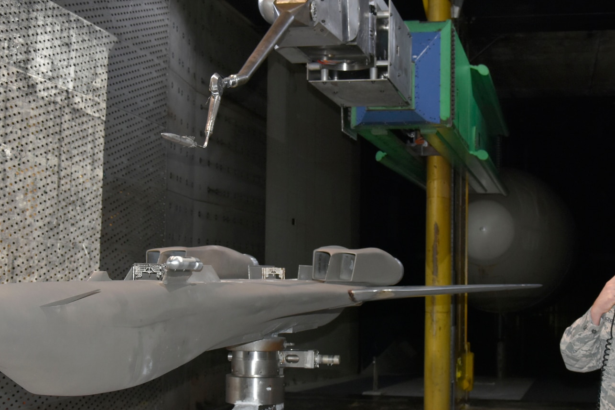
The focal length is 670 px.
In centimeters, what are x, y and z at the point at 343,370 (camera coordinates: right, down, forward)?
(54, 250, 991)

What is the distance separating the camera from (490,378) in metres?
9.94

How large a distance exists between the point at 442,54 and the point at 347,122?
911 millimetres

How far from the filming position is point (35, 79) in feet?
14.7

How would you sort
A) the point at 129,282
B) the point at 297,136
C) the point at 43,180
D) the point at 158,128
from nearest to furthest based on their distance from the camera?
the point at 129,282, the point at 43,180, the point at 158,128, the point at 297,136

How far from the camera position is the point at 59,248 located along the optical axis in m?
4.60

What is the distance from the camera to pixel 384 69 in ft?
13.1

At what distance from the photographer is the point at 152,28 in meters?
5.89

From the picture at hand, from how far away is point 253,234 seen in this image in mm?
7868

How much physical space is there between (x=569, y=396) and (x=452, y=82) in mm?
4567

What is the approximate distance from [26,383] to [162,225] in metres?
4.76

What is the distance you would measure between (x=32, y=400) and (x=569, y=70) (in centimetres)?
884

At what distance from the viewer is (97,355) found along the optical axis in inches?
51.5

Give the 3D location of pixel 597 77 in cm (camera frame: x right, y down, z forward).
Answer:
(455, -200, 1046)

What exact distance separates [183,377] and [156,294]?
16.9 ft

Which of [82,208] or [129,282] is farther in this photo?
[82,208]

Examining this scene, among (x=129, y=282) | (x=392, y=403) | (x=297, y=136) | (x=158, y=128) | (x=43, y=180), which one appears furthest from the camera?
(x=297, y=136)

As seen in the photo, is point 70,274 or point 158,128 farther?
point 158,128

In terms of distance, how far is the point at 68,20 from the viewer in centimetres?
483

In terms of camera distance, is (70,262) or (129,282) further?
(70,262)

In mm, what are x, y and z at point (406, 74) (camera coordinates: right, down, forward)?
(670, -876, 4532)

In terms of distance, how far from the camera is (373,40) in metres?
3.90

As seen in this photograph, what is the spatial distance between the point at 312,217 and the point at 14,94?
5432mm
